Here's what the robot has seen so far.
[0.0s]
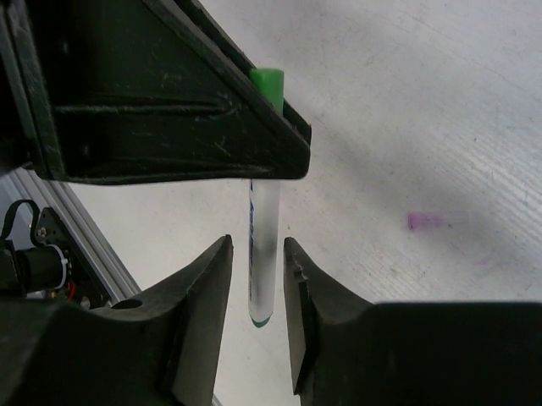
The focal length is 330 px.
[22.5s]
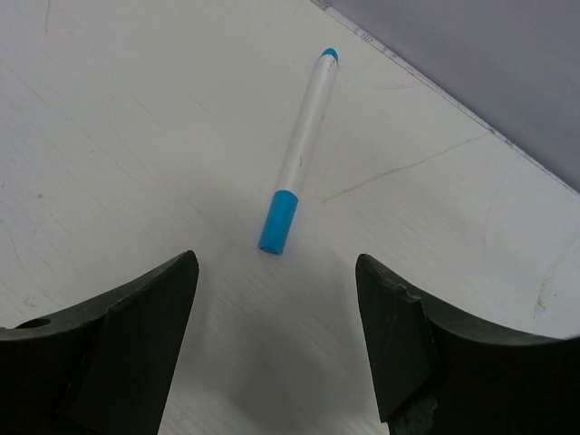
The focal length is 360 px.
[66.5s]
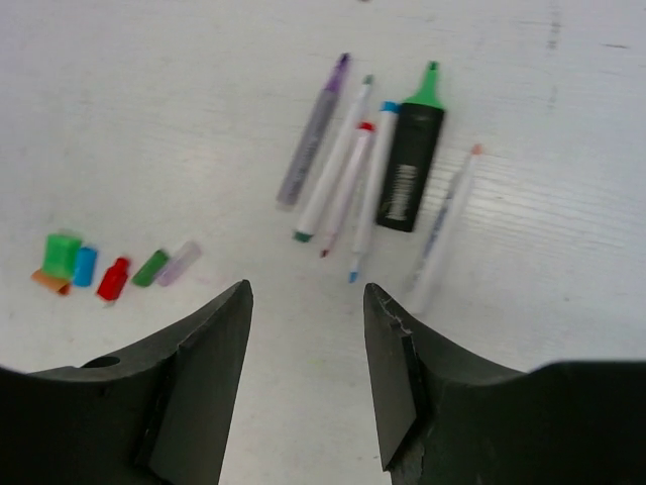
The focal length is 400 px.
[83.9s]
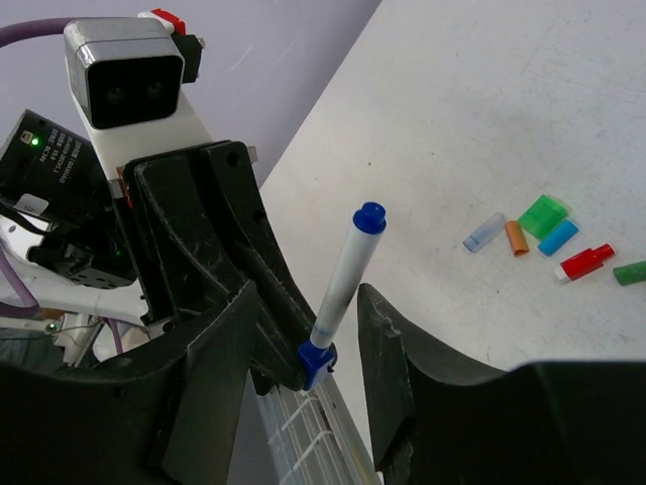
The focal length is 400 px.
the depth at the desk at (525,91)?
Approx. 15.3 inches

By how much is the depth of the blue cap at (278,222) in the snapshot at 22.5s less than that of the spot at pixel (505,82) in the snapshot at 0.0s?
1.5 inches

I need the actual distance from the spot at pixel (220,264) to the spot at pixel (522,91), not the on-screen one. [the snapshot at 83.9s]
Approx. 14.3 inches

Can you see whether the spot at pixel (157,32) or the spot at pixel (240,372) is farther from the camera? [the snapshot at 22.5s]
The spot at pixel (157,32)

